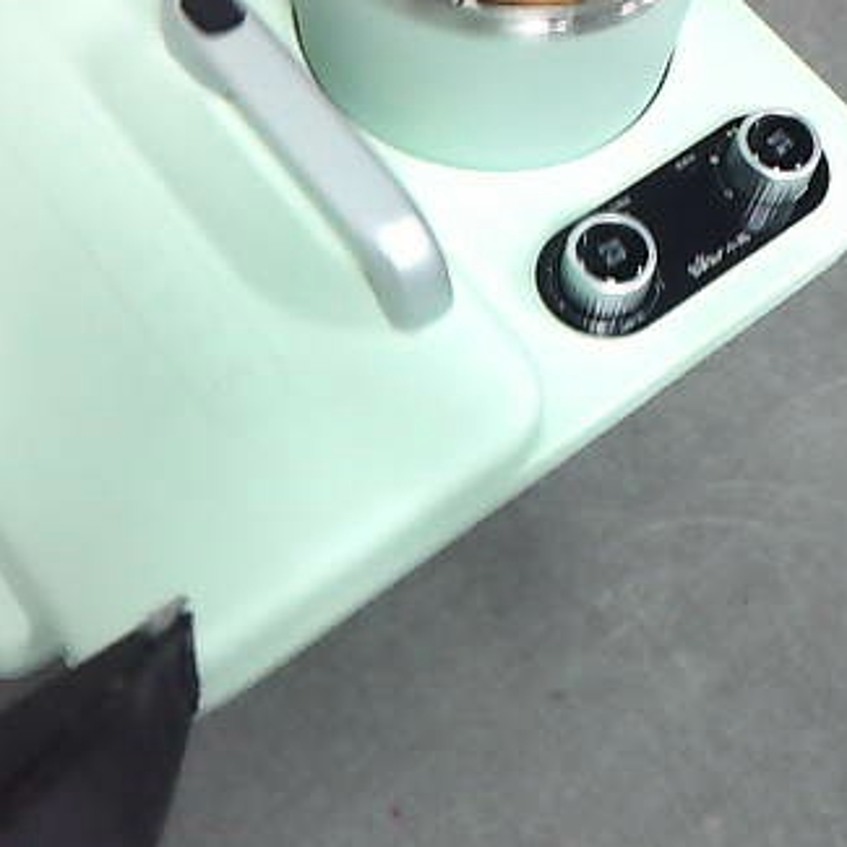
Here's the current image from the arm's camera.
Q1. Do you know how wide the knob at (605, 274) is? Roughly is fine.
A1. 3 centimeters

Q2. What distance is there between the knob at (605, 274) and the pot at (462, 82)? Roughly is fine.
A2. 8 centimeters

